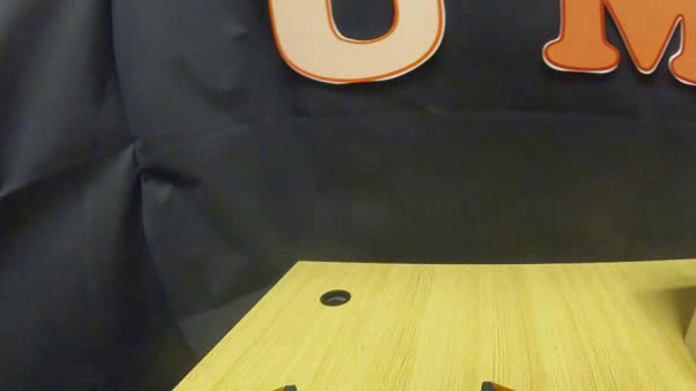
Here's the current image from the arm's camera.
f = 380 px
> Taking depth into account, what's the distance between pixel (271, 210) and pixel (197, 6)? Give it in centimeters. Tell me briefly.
The Euclidean distance from pixel (271, 210) to pixel (197, 6) measures 43.6 centimeters.
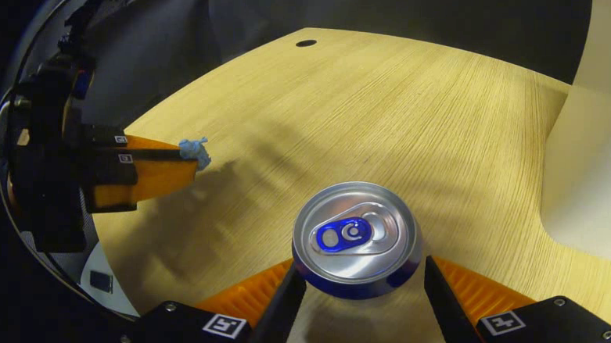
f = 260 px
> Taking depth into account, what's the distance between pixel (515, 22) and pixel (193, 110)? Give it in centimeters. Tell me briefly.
The Euclidean distance from pixel (515, 22) to pixel (193, 110) measures 55.9 centimeters.
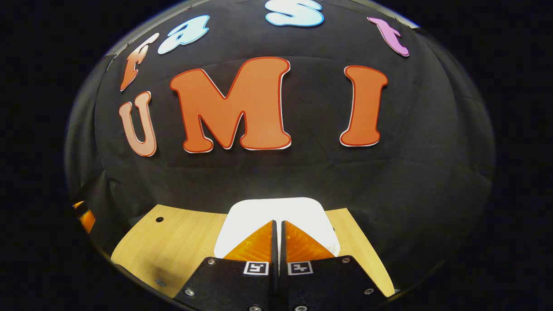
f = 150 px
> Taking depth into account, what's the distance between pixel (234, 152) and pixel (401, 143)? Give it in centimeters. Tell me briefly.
The Euclidean distance from pixel (234, 152) to pixel (401, 143) measures 57.5 centimeters.
